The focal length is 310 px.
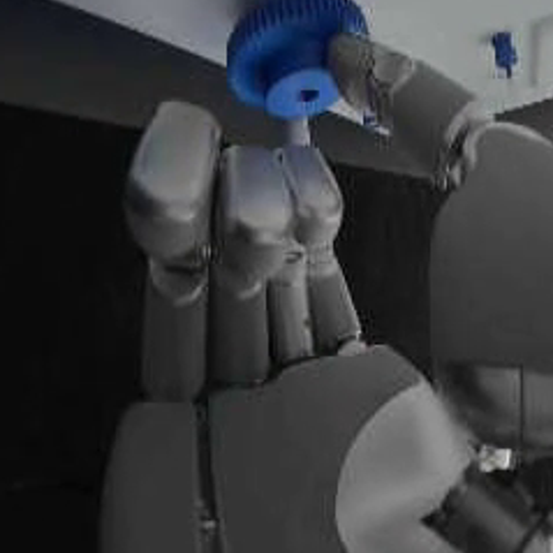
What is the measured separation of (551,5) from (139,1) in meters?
0.202

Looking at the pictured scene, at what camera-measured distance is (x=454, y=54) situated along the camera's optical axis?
0.146 m

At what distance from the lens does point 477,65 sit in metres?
0.158

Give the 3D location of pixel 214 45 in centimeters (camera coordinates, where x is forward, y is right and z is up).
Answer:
(14.1, -3.7, 9.1)

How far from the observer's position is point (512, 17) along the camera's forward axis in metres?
0.103

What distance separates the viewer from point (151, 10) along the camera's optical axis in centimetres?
11.1

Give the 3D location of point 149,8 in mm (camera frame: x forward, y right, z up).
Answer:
(110, -61, 85)

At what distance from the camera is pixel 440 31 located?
12.4 cm

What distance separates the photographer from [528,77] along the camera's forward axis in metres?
0.167

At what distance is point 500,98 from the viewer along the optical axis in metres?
0.209

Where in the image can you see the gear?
(299, 54)

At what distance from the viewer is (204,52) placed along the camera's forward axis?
0.482 feet
